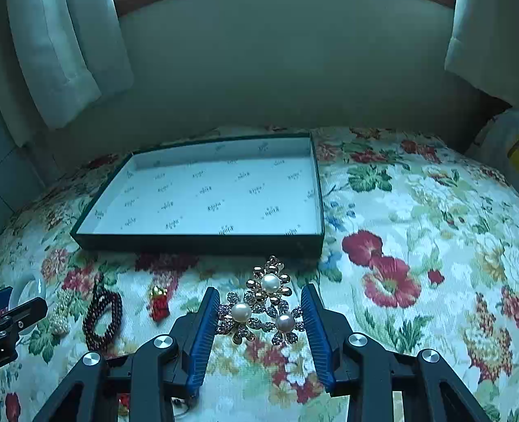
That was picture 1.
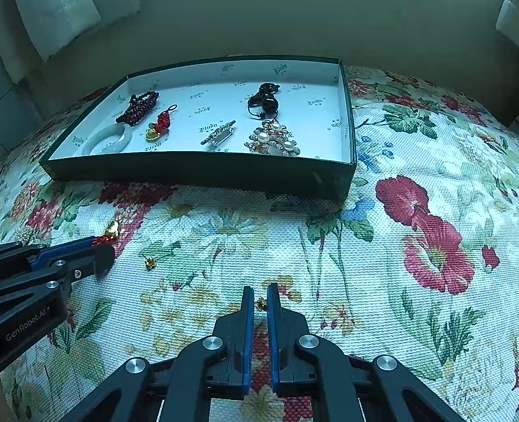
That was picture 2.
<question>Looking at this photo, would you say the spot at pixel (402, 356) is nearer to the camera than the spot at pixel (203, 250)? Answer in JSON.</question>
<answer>{"estimate": true}</answer>
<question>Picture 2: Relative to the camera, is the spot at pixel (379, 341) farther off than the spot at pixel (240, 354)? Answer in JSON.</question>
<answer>{"estimate": true}</answer>
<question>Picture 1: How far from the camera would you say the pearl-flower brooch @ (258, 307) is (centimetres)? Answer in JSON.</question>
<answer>{"estimate_cm": 12.5}</answer>
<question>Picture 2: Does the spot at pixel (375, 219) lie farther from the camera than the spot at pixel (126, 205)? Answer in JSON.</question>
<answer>{"estimate": false}</answer>
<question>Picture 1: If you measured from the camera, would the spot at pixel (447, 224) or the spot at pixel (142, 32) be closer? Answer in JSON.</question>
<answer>{"estimate": "spot at pixel (447, 224)"}</answer>
